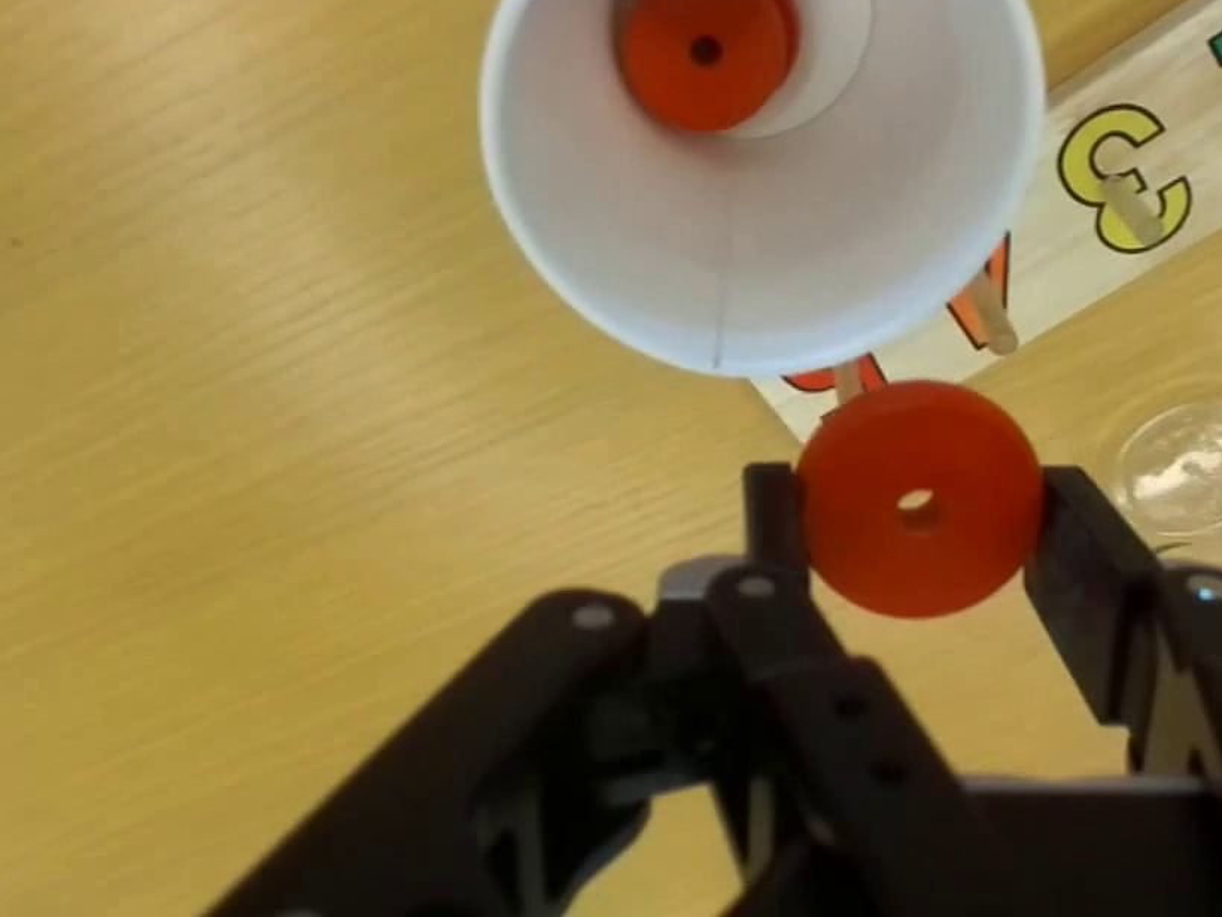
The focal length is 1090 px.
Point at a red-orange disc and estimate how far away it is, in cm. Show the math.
Location: (924, 497)
Edge pixels: (907, 382), (937, 615)
Span in the image = √((937 − 907)² + (615 − 382)²) = 235 px
Physical span ≈ 3.5 cm
Distance from the camera = focal length × physical span ÷ span in the image = 1090 × 3.5 ÷ 235 = 16.2 cm
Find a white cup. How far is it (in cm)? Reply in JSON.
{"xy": [751, 255], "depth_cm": 22.8}
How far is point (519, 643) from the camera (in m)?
0.11
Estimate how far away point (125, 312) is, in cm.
31.4
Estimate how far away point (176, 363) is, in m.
0.32
